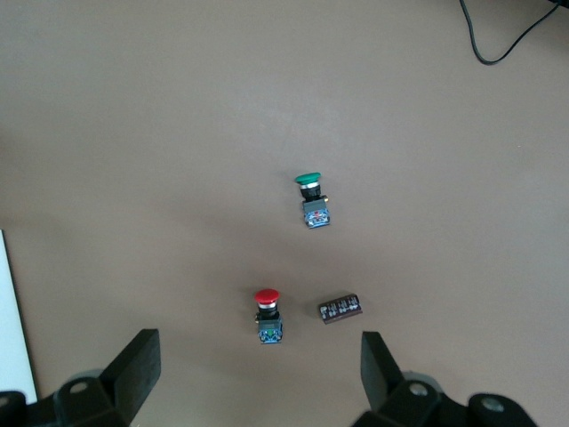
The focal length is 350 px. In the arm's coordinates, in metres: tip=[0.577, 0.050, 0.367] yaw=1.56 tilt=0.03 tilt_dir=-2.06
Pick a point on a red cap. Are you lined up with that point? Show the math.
Red cap: pixel (265, 297)
Going straight down, the gripper lands at: (284, 229)
Error right in the picture ~ -0.031 m
Error up in the picture ~ -0.100 m
Picture right, in the arm's axes = (cos(yaw), sin(yaw)) = (cos(1.56), sin(1.56)) = (0.011, 1.000)
Picture up, in the arm's axes = (-sin(yaw), cos(yaw)) = (-1.000, 0.011)
Move = error right * picture right + error up * picture up = -0.031 * (0.011, 1.000) + (-0.100) * (-1.000, 0.011) = (0.100, -0.032) m
Target = tip + move = (0.577, 0.050) + (0.100, -0.032) = (0.677, 0.018) m
Length of the move = sqrt(0.100**2 + (-0.032)**2) = 0.105 m
Lined up (within 0.02 m)? 0.105 >= 0.02, so no
